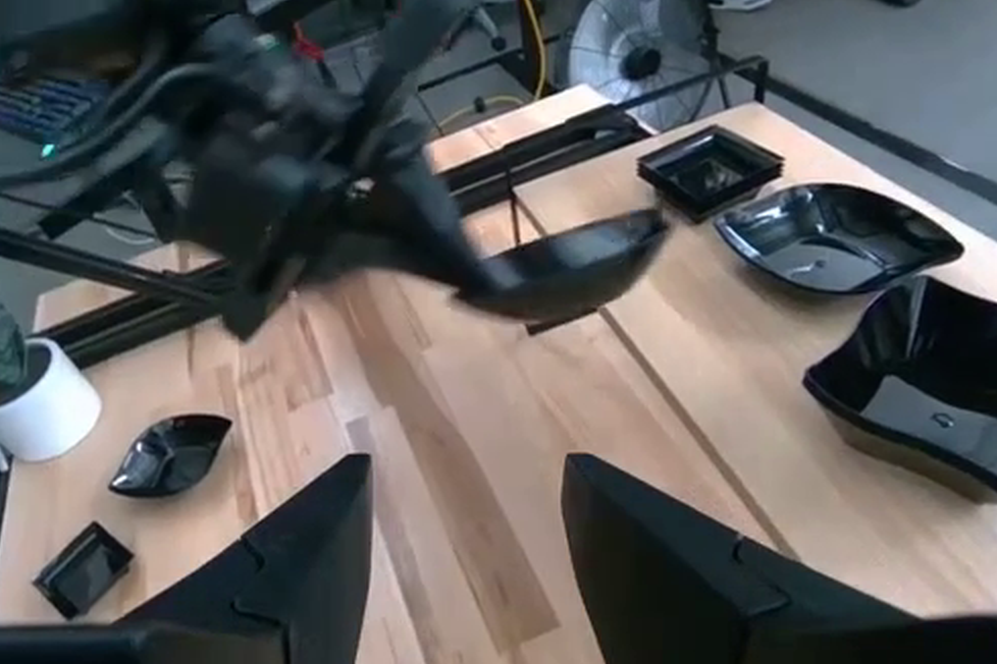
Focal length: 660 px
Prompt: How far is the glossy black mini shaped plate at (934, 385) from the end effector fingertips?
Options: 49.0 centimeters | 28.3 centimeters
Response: 28.3 centimeters

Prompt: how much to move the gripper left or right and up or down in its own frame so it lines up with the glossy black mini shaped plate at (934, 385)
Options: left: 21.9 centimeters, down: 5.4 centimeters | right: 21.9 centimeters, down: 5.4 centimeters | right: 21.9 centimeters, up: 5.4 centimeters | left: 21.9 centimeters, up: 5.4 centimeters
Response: right: 21.9 centimeters, down: 5.4 centimeters

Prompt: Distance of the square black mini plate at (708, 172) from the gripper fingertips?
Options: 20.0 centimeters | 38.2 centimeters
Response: 38.2 centimeters

